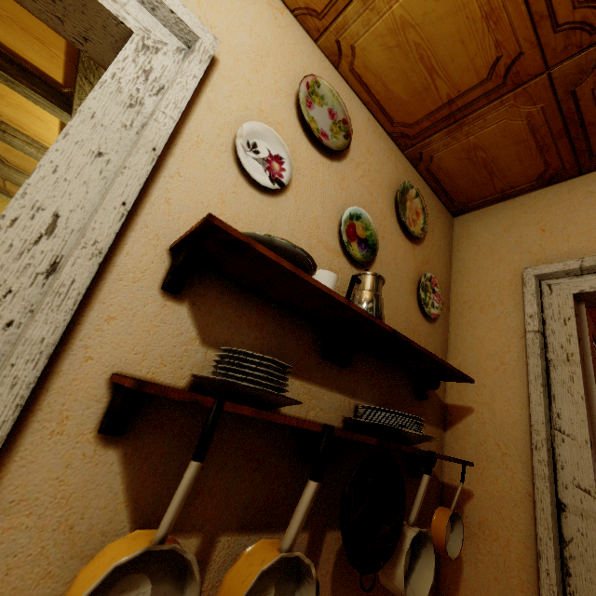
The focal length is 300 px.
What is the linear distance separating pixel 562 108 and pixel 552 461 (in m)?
1.79

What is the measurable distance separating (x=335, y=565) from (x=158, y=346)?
109 centimetres

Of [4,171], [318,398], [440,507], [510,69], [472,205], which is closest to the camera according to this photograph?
[318,398]

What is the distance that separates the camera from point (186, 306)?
0.92 meters

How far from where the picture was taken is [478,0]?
4.15 ft

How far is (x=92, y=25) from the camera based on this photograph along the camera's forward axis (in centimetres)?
94

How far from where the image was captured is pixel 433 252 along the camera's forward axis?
2102 millimetres

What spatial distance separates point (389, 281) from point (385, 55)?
116 cm

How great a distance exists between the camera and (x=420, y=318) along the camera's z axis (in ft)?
6.08

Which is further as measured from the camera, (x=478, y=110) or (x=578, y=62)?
(x=478, y=110)

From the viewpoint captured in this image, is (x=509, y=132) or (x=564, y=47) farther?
(x=509, y=132)

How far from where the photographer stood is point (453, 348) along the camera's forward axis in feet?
6.57

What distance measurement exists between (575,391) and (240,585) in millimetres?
1712

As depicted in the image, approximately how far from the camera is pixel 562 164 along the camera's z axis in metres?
1.83

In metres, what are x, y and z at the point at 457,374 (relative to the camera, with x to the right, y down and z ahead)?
(0.79, 0.38, 1.48)

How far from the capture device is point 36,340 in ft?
2.10

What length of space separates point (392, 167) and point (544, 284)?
3.77ft

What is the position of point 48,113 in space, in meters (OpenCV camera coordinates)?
(-2.02, -1.50, 2.41)

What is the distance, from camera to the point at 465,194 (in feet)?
7.22

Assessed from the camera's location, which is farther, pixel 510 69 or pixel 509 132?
pixel 509 132

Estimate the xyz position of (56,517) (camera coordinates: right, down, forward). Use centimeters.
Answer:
(-54, 49, 67)

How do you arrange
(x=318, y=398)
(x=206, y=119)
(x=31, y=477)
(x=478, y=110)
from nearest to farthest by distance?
(x=31, y=477) < (x=206, y=119) < (x=318, y=398) < (x=478, y=110)

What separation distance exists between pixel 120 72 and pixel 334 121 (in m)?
1.00
